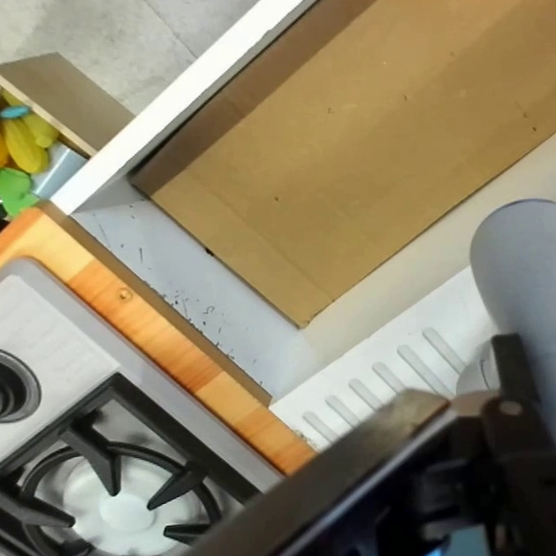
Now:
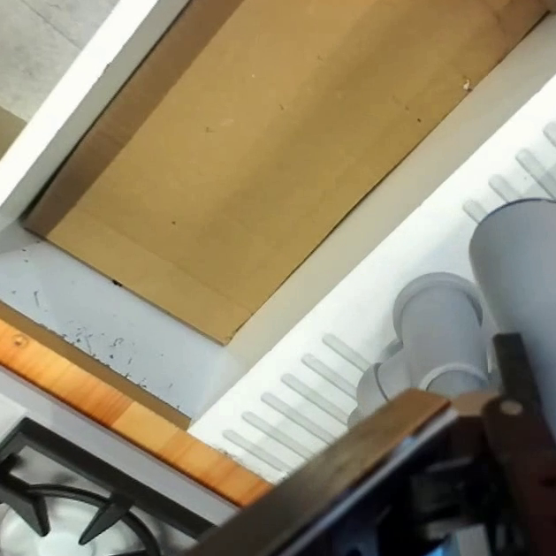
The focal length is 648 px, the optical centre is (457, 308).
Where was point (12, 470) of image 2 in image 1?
[94, 424]
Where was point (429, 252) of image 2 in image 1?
hidden
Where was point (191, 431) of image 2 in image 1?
[272, 409]
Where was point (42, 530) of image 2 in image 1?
[113, 489]
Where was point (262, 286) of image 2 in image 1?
[349, 274]
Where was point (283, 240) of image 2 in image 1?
[379, 231]
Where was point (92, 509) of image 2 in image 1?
[165, 474]
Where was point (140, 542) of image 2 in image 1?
[204, 514]
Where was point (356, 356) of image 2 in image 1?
[452, 354]
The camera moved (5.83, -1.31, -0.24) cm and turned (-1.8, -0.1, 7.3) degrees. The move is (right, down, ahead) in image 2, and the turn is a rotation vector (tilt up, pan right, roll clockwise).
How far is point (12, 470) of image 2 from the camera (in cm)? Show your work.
Same point in image 1: (94, 424)
Lens distortion: small
With the camera's turn undone = (94, 424) rotated by (1.8, 0.1, -7.3) degrees = (114, 448)
Parallax in x = 114 - 12 = 102 px
Pixels from centre = 114 - 457 = -343 px
Depth = (focal length * move right - pixels from centre * move ahead) / parallax = (648 * 5.83 - (-343) * (-0.24)) / 102 = (3777.84 - 82.32) / 102 = 3695.52 / 102 = 36.2 cm
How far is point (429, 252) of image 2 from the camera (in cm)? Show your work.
Same point in image 1: hidden, so can't triangulate
Depth ~ 34.6 cm
